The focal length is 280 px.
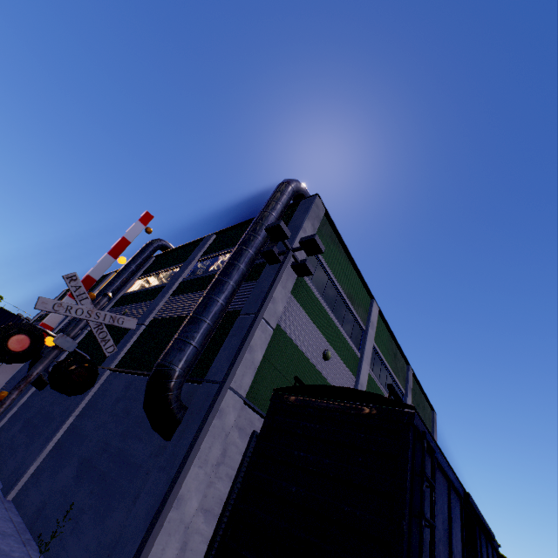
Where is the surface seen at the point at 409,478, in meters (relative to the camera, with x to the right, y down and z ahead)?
(1.92, 2.94, 4.11)

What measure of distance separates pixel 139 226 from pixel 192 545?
7.94 m

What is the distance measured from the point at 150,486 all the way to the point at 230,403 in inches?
99.8

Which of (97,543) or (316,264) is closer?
(97,543)

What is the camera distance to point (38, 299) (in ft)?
17.8

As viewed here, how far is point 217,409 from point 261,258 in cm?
729

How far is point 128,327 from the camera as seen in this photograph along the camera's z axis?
21.8 ft

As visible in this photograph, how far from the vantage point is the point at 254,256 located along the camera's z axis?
1091 cm

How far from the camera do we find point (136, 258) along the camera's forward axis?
21.0 m

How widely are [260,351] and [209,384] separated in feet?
6.05

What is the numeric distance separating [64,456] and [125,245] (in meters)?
8.54

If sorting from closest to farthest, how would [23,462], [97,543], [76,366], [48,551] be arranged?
[76,366] → [97,543] → [48,551] → [23,462]

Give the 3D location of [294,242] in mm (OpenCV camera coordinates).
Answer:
(634, -1505, 11602)

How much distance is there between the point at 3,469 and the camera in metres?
11.6

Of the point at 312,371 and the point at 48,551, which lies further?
the point at 312,371

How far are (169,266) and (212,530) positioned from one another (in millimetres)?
15756

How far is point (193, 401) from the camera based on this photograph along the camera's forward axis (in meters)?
7.94

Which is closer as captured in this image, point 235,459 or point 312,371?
point 235,459

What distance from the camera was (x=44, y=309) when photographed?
548 centimetres

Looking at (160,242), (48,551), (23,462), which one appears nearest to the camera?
(48,551)

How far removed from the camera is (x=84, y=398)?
11.9m

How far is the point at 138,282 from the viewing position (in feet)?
70.8

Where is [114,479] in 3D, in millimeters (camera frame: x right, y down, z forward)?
(-4558, 5574, 7738)
